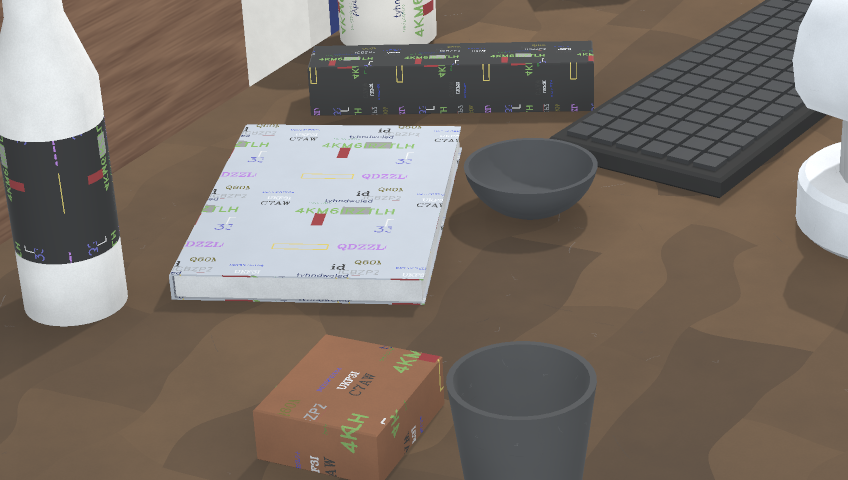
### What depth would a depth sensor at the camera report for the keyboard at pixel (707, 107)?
1224 millimetres

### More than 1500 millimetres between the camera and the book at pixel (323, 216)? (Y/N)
N

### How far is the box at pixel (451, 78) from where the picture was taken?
1263 millimetres

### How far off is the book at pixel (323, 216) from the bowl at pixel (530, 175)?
146 millimetres

